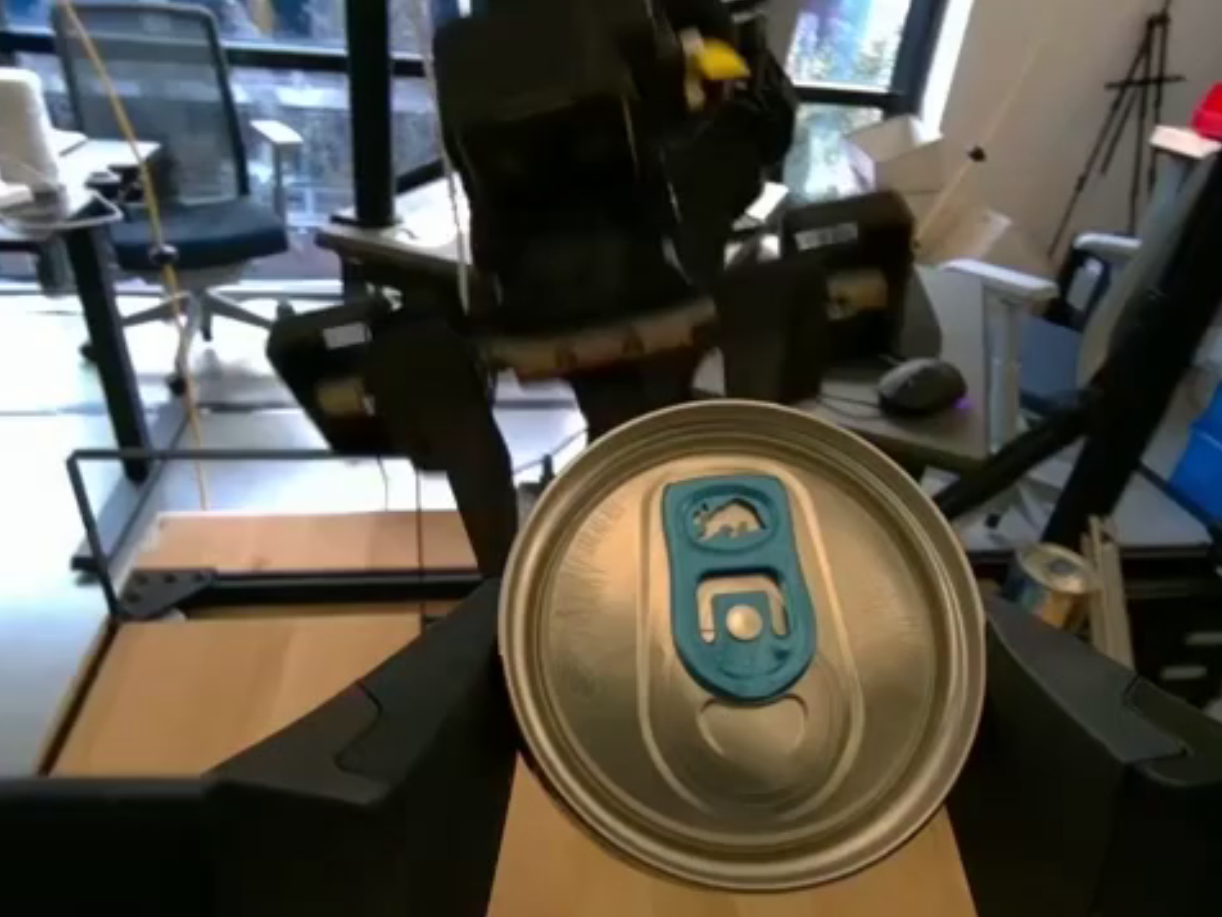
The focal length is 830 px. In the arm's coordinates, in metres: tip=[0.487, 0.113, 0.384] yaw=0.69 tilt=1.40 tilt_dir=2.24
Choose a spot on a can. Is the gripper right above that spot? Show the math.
Can: pixel (740, 635)
Going straight down, the gripper lands at: (695, 612)
Gap right in the image ~ 0.001 m
Gap up in the image ~ -0.023 m
Image right, in the arm's axes = (cos(yaw), sin(yaw)) = (cos(0.69), sin(0.69)) = (0.771, 0.637)
Image up, in the arm's axes = (-sin(yaw), cos(yaw)) = (-0.637, 0.771)
Move = gap right * image right + gap up * image up = 0.001 * (0.771, 0.637) + (-0.023) * (-0.637, 0.771) = (0.015, -0.017) m
Goal = tip + move = (0.487, 0.113) + (0.015, -0.017) = (0.502, 0.096) m
Length of the move = sqrt(0.015**2 + (-0.017)**2) = 0.023 m
Lined up (within 0.02 m)? 0.023 >= 0.02, so no
